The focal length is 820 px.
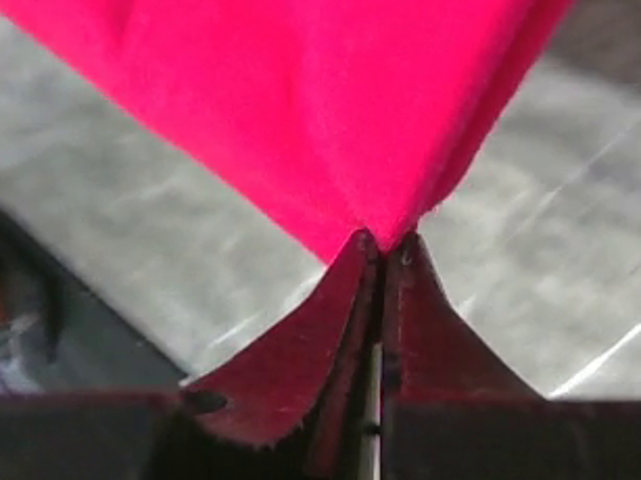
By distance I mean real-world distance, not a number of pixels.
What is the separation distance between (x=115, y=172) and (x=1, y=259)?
15.9 centimetres

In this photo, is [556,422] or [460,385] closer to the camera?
[556,422]

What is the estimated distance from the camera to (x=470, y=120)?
0.495 ft

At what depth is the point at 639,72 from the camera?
18.1 centimetres

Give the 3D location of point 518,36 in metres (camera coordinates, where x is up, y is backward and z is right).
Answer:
(0.039, -0.152, 0.038)

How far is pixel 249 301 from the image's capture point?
1.142 ft

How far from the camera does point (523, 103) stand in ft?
0.69

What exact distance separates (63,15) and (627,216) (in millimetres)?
151

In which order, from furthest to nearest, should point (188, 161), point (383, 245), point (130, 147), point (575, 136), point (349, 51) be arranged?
point (130, 147) > point (188, 161) > point (575, 136) > point (349, 51) > point (383, 245)

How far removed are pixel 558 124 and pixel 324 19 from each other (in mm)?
70

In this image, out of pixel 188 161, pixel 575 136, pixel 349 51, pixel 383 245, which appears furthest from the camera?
pixel 188 161

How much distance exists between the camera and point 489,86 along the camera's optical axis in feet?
0.50

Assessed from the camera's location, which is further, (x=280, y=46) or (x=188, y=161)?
(x=188, y=161)

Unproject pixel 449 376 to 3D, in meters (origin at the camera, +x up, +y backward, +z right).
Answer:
(-0.013, -0.083, 0.013)

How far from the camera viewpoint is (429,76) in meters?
0.15

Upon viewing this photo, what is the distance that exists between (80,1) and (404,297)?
13.7 cm

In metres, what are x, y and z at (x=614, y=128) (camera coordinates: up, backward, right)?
(0.027, -0.193, 0.072)

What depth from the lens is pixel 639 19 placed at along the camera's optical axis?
17.6 centimetres

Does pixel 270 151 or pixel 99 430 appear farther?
pixel 270 151

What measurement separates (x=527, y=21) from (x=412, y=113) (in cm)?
2.9

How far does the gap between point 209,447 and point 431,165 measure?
0.357 ft

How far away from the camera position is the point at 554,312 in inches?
9.19

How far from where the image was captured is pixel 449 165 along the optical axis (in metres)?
0.15
